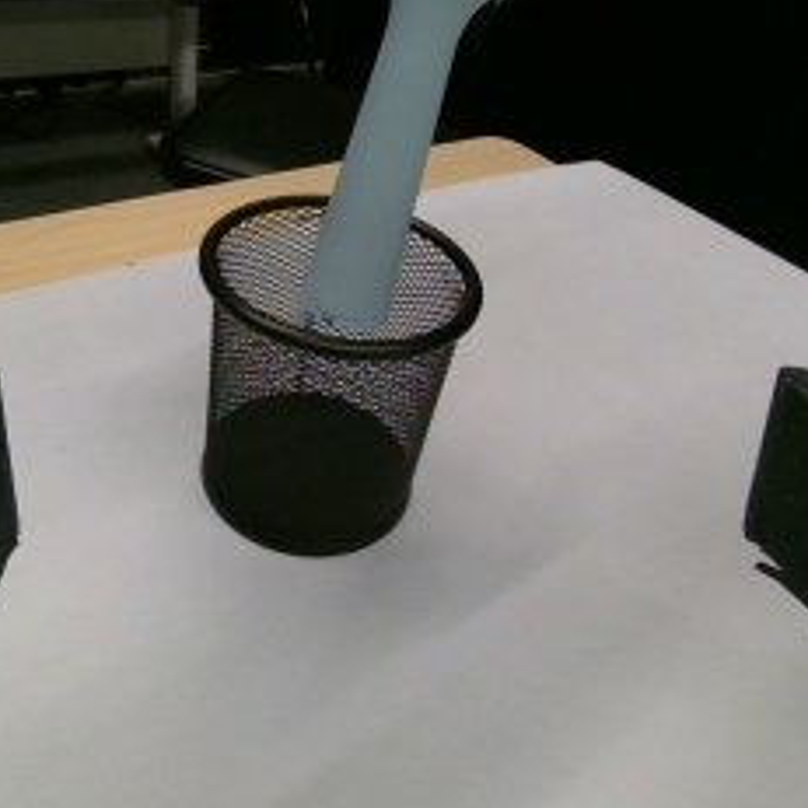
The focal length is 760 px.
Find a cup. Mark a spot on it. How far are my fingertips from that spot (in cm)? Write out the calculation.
Where the fingertips would meet: at (399, 405), depth ≈ 11.2 cm
Cup: at (323, 393), depth ≈ 22.4 cm
Ahead = object depth − fingertip depth = 22.4 − 11.2 = 11.2 cm
Right of the fingertips ≈ -1.2 cm
Down from the fingertips ≈ -0.2 cm
Distance = √(ahead² + right² + down²) = √(11.2² + (-1.2)² + (-0.2)²) = 11.3 cm
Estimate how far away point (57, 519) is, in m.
0.272
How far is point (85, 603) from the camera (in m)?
0.249
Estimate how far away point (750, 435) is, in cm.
36.4
